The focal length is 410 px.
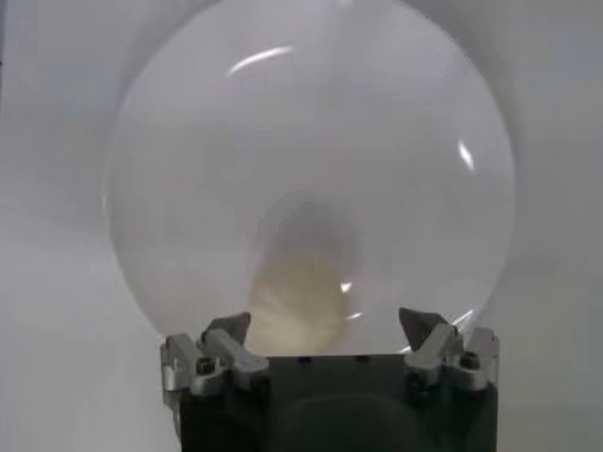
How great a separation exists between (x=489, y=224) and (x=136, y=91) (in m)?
0.29

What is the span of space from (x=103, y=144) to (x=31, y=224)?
83 mm

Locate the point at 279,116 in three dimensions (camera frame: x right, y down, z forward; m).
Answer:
(-0.017, -0.086, 0.322)

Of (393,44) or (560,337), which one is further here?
(560,337)

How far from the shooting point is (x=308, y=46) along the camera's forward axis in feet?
1.01

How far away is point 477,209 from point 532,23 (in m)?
0.17

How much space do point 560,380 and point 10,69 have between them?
53.4 centimetres

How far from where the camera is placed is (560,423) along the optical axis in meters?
0.38

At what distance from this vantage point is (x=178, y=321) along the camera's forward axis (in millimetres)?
317

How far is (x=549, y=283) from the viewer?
0.36m

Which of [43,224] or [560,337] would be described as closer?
[43,224]

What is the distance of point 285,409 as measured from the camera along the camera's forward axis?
0.456 ft

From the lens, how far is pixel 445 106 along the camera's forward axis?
32.2 centimetres

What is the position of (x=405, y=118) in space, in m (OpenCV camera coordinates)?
(0.085, -0.087, 0.328)

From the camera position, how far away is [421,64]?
0.31 m

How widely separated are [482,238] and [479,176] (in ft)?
0.17

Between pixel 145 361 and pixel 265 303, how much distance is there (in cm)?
10.9

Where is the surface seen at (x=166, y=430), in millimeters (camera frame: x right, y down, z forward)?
(-113, 171, 338)

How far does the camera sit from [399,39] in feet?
1.01

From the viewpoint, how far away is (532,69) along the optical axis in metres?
0.34
